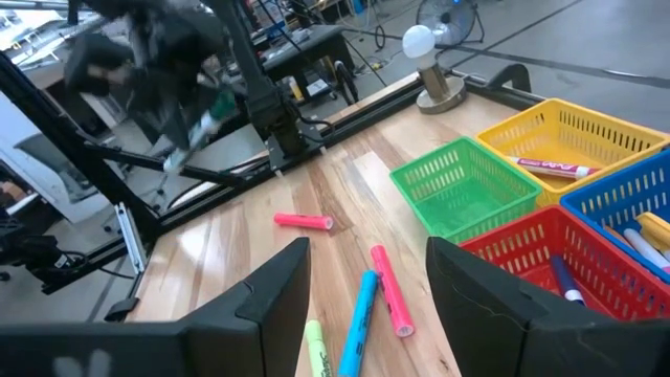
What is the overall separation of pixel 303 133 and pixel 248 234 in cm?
27.0

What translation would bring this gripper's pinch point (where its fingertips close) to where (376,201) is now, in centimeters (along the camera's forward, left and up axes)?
(40.2, -5.0, 0.1)

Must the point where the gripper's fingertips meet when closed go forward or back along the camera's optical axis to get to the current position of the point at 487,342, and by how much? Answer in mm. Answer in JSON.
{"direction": "back", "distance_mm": 38}

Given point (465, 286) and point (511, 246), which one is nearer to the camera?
point (465, 286)

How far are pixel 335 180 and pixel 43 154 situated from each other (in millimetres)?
3284

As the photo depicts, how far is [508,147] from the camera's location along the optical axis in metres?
0.438

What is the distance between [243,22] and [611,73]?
2.359 m

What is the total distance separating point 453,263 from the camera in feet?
0.279

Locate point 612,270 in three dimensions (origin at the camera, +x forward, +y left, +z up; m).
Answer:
(0.249, -0.205, -0.060)

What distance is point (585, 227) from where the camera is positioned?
267 mm

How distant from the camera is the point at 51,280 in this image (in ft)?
2.411

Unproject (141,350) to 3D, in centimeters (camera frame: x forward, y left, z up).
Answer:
(3.6, 2.1, -1.7)

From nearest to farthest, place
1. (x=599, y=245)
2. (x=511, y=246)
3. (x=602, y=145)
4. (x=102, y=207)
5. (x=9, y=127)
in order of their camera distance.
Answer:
(x=599, y=245), (x=511, y=246), (x=602, y=145), (x=9, y=127), (x=102, y=207)

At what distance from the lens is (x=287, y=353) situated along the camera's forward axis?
3.02 inches

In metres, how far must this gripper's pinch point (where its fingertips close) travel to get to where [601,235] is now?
0.242

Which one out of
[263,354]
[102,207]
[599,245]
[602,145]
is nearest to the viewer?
[263,354]

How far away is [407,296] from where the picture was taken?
0.355 metres

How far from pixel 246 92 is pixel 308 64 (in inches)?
22.32

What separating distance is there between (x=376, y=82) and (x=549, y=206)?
3.117 m

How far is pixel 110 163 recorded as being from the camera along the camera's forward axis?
2.183 feet

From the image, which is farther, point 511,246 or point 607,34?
point 607,34

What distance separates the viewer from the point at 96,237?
296.4 cm

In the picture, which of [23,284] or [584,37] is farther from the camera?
[23,284]

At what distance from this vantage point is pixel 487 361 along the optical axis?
0.071 metres

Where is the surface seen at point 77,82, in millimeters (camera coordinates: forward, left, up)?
(311, 239, 100)

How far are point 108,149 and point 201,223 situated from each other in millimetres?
223

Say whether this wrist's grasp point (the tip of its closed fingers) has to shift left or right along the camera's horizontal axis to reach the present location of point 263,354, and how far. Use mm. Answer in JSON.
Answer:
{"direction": "left", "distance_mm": 24}
